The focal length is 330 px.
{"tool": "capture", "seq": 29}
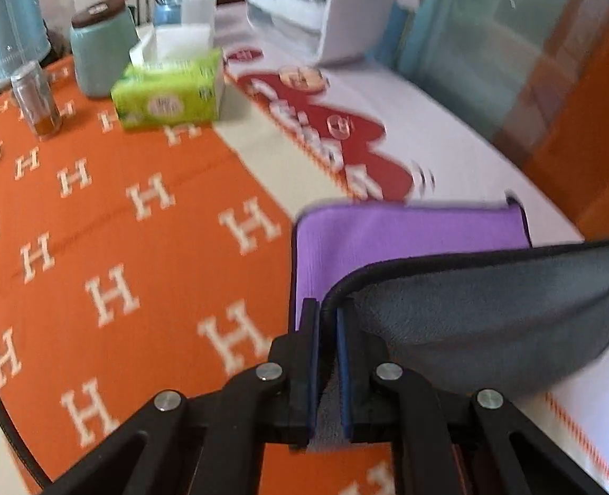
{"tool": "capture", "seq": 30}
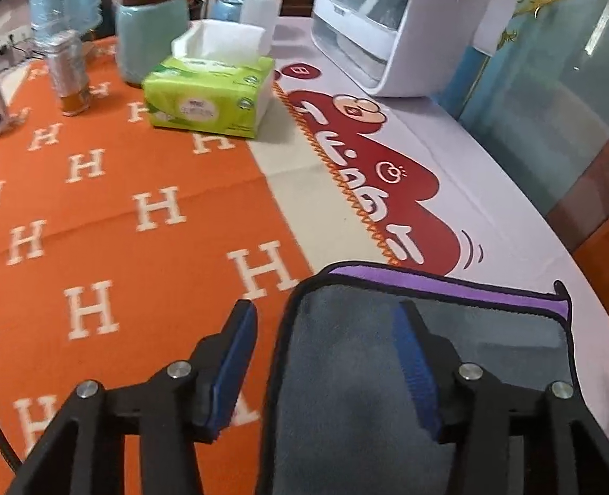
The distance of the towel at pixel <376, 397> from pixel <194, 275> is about 6.4 in.
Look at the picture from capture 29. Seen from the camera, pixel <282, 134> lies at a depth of 14.6 in.
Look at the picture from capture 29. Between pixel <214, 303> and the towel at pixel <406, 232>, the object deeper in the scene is the towel at pixel <406, 232>.
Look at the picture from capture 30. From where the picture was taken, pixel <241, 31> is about 10.7 in away.
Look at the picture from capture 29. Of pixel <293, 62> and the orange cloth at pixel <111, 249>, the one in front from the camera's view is the orange cloth at pixel <111, 249>.
